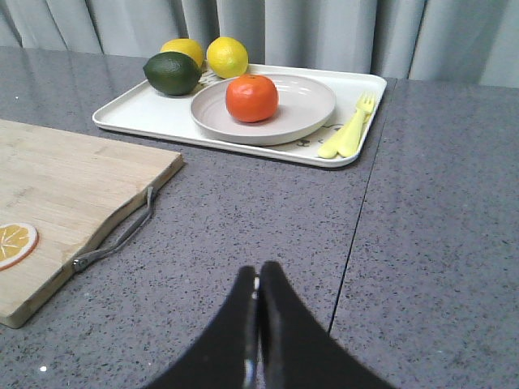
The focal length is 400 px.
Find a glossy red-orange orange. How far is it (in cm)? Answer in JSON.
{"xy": [251, 96], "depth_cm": 50.7}
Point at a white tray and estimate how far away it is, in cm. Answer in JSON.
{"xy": [143, 111], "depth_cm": 60.8}
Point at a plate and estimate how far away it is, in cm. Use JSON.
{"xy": [306, 101], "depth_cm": 58.2}
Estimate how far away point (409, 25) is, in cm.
61.5
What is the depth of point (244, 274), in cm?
10.7
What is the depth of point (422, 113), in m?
0.535
